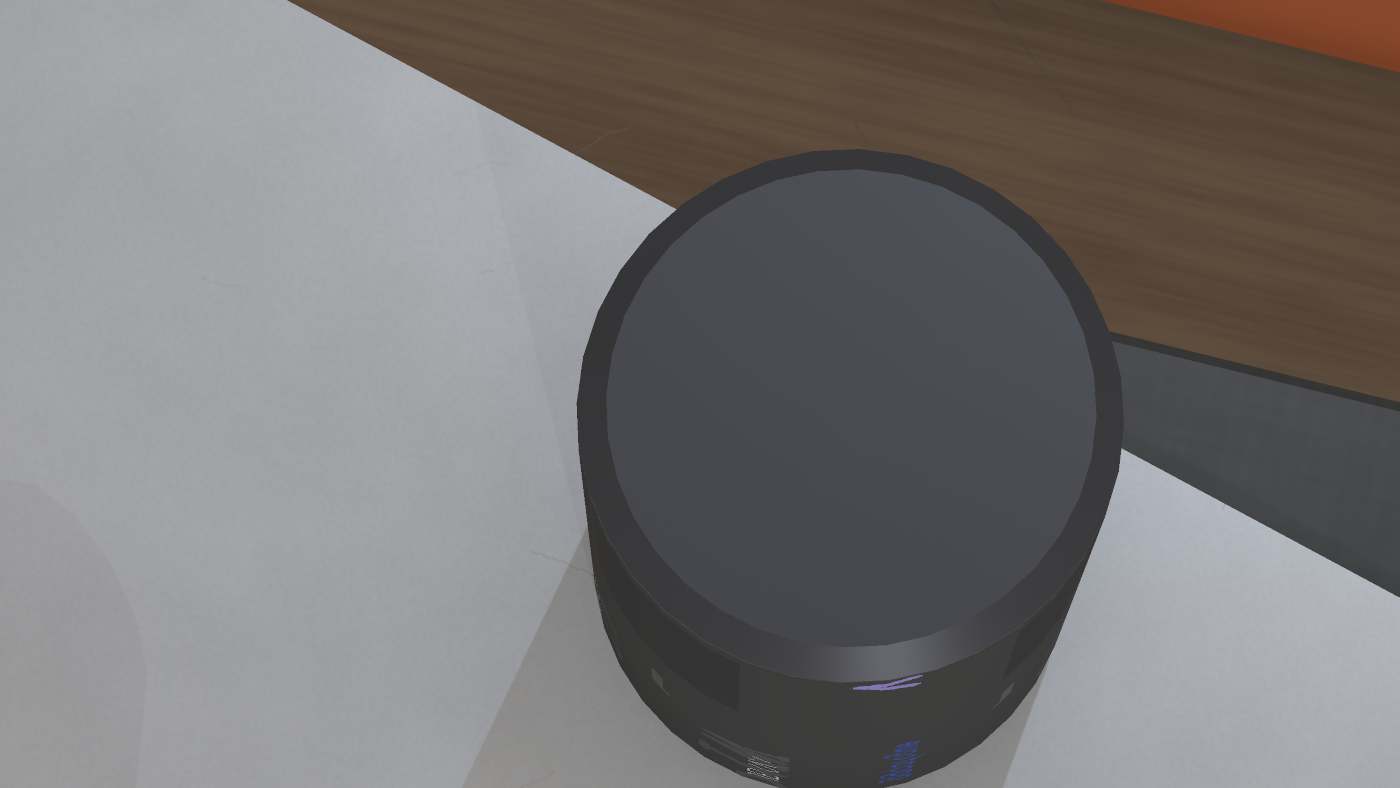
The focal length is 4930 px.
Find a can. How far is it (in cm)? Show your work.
Location: (844, 465)
Endpoints: (581, 468), (1118, 468)
Size in pixels = 1118 - 581 = 537 px
Physical size ≈ 7.2 cm
Depth = focal length × physical size / size in pixels = 4930 × 7.2 / 537 = 66.1 cm
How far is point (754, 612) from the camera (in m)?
0.657
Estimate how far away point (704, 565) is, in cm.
65.8
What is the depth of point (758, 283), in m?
0.667
